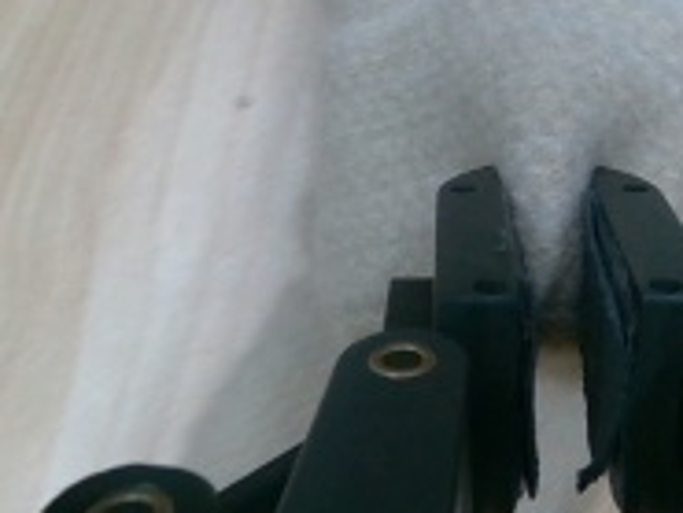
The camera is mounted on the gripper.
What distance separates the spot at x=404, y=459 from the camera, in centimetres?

6.4 centimetres, roughly.

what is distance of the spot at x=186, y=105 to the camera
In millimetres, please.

Somewhere near 220 millimetres.

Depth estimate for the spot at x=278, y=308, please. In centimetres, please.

I'd say 19.7 centimetres.

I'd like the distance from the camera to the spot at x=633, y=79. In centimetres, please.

Maybe 12.1 centimetres.

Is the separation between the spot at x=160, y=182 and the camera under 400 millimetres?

Yep

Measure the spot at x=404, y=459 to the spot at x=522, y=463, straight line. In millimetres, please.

They're about 25 millimetres apart.

